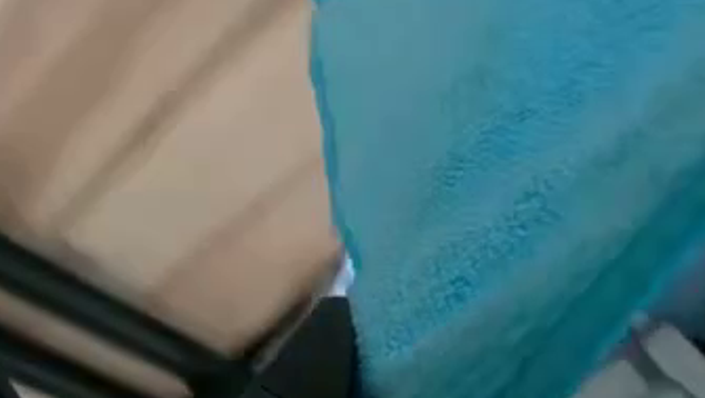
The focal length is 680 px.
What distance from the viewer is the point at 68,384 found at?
400mm

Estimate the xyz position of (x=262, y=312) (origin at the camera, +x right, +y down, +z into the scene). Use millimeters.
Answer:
(-57, 71, 422)

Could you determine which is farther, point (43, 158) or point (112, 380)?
point (112, 380)

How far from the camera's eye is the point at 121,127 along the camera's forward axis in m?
0.327

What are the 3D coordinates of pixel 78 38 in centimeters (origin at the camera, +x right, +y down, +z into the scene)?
(-12.4, -7.2, 29.8)

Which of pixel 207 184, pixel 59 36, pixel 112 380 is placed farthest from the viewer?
pixel 112 380

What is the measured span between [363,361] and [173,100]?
265 mm

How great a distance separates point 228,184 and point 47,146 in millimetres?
94

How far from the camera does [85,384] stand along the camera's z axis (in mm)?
408

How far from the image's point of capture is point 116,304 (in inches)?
15.18

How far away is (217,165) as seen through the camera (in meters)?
0.352

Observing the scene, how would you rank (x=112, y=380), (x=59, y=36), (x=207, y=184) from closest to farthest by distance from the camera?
1. (x=59, y=36)
2. (x=207, y=184)
3. (x=112, y=380)

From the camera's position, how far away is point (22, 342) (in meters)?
0.388

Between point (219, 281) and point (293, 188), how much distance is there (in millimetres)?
76

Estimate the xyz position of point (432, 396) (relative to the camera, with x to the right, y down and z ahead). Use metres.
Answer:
(0.008, 0.021, 0.072)

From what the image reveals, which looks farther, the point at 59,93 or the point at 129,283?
the point at 129,283

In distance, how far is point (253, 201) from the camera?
37.1cm

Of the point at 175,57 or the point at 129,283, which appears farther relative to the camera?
the point at 129,283

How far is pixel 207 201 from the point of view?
36.4 cm

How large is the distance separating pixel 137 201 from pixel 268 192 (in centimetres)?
7.0

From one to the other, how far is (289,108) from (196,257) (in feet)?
0.349

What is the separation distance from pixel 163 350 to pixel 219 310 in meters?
0.042

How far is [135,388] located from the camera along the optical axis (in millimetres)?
434
